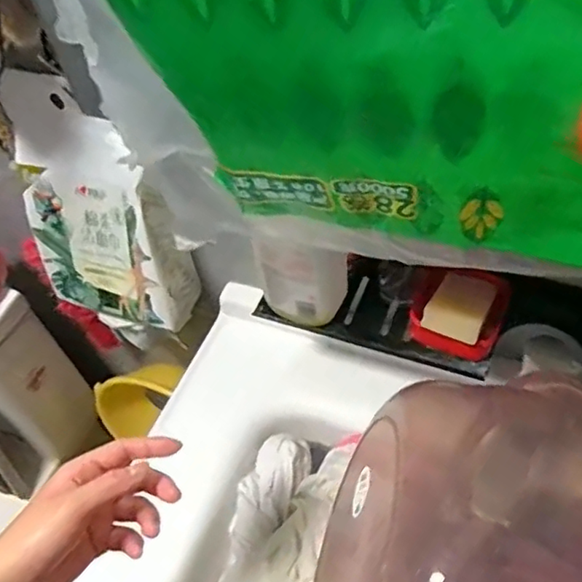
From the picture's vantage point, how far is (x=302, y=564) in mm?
586

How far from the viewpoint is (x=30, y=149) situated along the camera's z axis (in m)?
0.695

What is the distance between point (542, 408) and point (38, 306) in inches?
30.45

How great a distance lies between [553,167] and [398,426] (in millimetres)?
369

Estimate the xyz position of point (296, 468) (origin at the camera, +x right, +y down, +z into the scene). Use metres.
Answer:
(0.007, 0.207, 0.667)

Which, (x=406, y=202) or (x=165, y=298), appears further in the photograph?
(x=165, y=298)

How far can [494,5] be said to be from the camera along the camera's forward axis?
23.1cm

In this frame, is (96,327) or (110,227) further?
(96,327)

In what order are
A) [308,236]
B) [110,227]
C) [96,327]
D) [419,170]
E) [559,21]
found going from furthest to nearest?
1. [96,327]
2. [110,227]
3. [308,236]
4. [419,170]
5. [559,21]

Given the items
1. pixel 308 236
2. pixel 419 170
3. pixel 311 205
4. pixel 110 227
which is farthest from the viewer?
pixel 110 227

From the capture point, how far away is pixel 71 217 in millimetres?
731

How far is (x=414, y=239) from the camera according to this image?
0.358 metres

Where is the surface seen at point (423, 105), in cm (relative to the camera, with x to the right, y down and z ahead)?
(6.0, -8.4, 26.1)

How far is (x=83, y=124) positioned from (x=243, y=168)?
378mm

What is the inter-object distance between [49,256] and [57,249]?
0.051 ft

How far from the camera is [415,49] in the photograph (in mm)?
246

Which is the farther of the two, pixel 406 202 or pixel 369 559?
pixel 369 559

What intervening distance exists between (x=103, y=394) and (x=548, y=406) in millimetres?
778

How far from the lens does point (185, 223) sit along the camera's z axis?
45.7cm

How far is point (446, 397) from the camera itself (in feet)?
1.874

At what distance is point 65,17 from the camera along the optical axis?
0.357m

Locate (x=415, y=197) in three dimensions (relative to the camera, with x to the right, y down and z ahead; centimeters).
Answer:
(6.9, -5.2, 31.9)

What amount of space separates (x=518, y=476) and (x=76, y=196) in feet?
1.926
